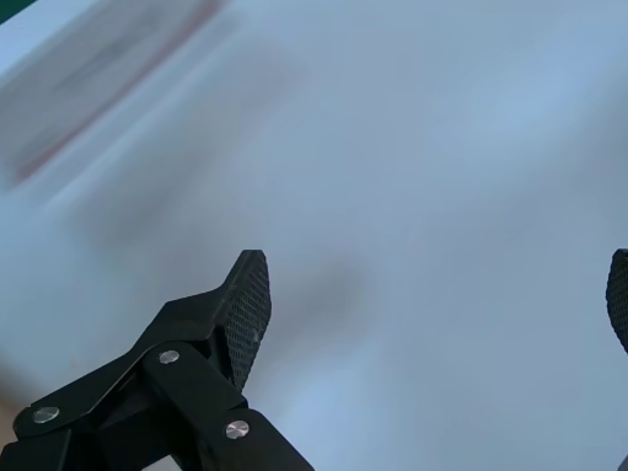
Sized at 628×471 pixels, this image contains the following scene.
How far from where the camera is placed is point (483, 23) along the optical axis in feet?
1.454

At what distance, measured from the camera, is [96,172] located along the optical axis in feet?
1.182

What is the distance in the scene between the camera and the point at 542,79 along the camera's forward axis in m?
0.451

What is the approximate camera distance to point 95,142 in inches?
14.28

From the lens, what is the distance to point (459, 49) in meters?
0.435

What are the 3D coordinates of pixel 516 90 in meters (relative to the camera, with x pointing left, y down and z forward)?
(-0.176, -0.126, 0.444)

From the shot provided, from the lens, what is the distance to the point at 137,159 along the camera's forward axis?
36.7cm

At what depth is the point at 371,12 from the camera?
420 mm

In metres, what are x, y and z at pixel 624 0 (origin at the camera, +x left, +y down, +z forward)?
(-0.305, -0.233, 0.485)

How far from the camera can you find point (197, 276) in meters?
0.369

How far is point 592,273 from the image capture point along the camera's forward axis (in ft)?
1.405
